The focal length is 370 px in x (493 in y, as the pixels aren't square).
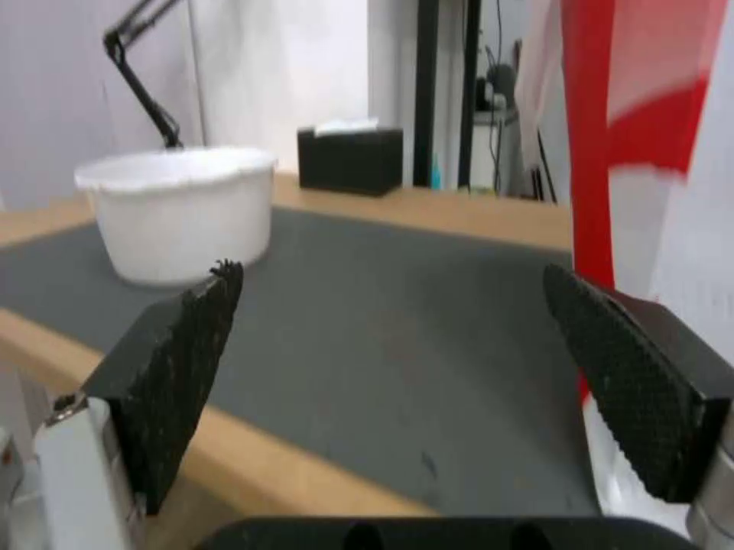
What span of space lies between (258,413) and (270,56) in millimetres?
853

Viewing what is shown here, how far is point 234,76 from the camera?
1.01m

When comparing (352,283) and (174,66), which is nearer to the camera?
(352,283)

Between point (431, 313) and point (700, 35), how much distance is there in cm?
26.3

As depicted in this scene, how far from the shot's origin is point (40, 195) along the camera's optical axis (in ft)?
3.45

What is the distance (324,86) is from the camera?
2.961ft

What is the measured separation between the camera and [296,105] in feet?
3.11

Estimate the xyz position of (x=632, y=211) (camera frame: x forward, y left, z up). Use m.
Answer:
(0.178, -0.127, 0.023)

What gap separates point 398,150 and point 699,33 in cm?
67.4

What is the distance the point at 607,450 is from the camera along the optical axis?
0.20 meters

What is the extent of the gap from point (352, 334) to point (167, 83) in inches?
39.44

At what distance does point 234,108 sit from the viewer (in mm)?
1037

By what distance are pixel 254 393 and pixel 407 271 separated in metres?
0.23

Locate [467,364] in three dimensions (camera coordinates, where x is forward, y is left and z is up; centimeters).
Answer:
(31.6, -8.4, -5.8)

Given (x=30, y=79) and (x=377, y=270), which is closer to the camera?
(x=377, y=270)

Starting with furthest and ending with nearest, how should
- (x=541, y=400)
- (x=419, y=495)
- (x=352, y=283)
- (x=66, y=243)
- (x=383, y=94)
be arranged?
(x=383, y=94), (x=66, y=243), (x=352, y=283), (x=541, y=400), (x=419, y=495)

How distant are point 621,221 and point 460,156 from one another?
1.35m

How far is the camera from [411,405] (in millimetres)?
281

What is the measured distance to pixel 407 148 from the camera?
3.511 feet

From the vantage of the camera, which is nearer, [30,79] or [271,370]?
[271,370]

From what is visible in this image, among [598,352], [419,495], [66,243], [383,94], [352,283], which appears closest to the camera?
[598,352]

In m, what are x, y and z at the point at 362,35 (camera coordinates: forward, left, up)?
(0.833, 0.015, 0.400)

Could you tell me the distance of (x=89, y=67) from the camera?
1.11 m
